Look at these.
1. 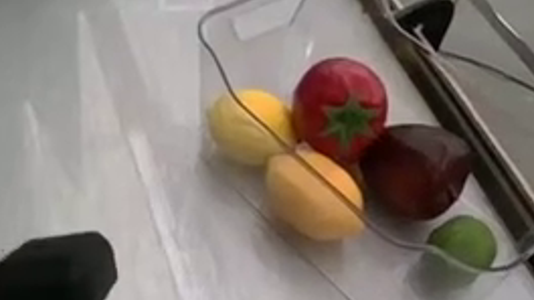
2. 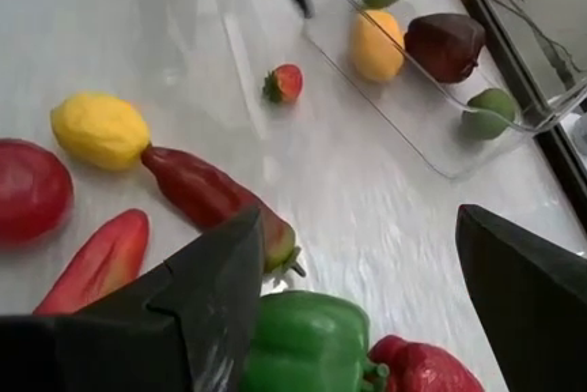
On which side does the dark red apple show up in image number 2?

left

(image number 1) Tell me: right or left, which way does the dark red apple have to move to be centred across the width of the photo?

left

